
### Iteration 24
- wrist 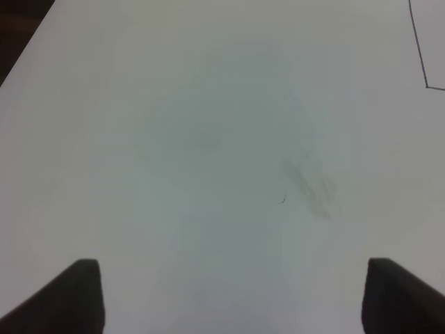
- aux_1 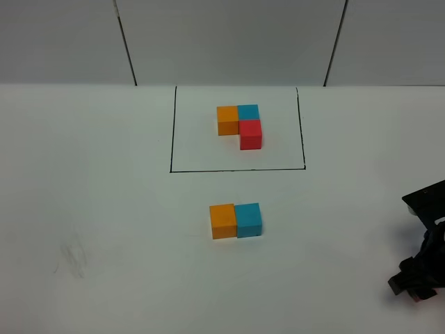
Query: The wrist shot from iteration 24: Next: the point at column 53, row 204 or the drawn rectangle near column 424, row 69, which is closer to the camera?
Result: point at column 53, row 204
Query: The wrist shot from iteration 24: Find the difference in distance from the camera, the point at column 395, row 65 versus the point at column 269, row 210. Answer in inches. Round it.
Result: 4

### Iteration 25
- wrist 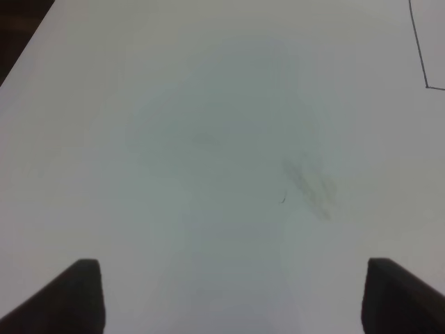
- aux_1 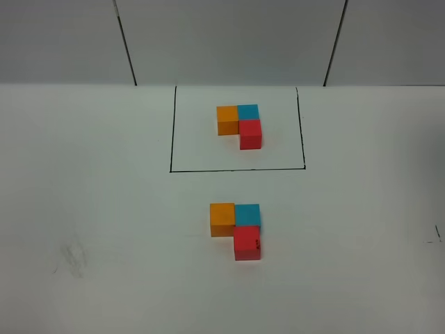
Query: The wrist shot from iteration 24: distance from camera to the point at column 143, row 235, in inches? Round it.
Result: 15
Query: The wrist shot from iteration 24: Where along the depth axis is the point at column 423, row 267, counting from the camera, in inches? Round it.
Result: 14
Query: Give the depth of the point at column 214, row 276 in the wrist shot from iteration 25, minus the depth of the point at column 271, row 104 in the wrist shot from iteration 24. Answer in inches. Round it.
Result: -4
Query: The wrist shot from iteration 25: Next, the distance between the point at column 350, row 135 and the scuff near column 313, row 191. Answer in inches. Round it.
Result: 3
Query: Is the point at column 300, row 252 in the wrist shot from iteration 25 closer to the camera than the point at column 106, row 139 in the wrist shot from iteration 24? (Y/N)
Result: Y
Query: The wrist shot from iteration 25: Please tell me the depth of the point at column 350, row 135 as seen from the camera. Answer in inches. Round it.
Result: 18
